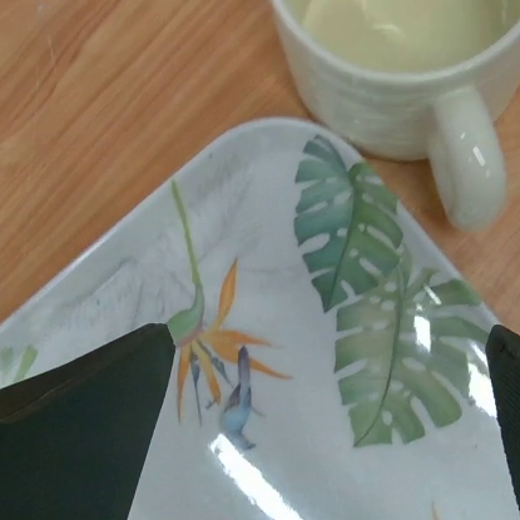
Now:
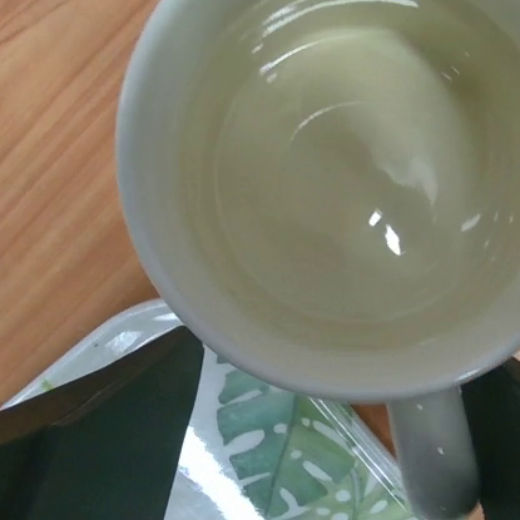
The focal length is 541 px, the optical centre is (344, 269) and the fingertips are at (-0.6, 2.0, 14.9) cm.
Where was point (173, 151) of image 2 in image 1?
out of view
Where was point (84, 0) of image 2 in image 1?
out of view
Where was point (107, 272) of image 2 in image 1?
[216, 121]
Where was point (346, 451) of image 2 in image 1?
[392, 250]
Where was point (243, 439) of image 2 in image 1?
[313, 240]
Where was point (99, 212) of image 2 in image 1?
[214, 77]
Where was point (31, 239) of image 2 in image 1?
[164, 100]
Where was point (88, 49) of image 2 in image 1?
out of view
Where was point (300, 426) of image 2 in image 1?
[357, 230]
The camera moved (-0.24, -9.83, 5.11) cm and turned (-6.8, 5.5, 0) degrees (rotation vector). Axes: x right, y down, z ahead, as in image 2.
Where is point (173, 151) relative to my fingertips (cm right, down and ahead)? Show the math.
Same point in image 1: out of view, so can't triangulate
Depth by eye ~ 10.1 cm
Right of the camera = (x - centre x) * depth / focal length = (173 - 344) * 10.1 / 541 = -3.2 cm
Down from the camera = (y - centre y) * depth / focal length = (151 - 269) * 10.1 / 541 = -2.2 cm
Offset = (right, down, depth) - fingertips = (-3.2, -2.2, 10.1) - (-0.6, 2.0, 14.9) = (-2.6, -4.2, -4.8) cm
Would the fingertips close on that exact spot? no
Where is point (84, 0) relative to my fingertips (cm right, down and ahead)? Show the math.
Same point in image 1: out of view, so can't triangulate
Depth by eye ~ 17.3 cm
Right of the camera = (x - centre x) * depth / focal length = (84 - 344) * 17.3 / 541 = -8.3 cm
Down from the camera = (y - centre y) * depth / focal length = (0 - 269) * 17.3 / 541 = -8.6 cm
Offset = (right, down, depth) - fingertips = (-8.3, -8.6, 17.3) - (-0.6, 2.0, 14.9) = (-7.7, -10.6, 2.4) cm
Would the fingertips close on that exact spot? no
